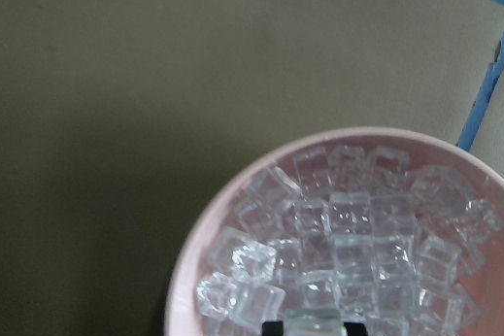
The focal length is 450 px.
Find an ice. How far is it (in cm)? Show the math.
Pixel: (217, 291)
Opposite edges: (206, 314), (225, 275)
Span in the image = √((225 − 206)² + (314 − 275)²) = 43 px
Physical span ≈ 2.5 cm
Depth = focal length × physical span ÷ span in the image = 450 × 2.5 ÷ 43 = 26.2 cm
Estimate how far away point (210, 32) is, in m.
0.315
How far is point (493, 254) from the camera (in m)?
0.265
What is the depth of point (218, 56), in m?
0.315
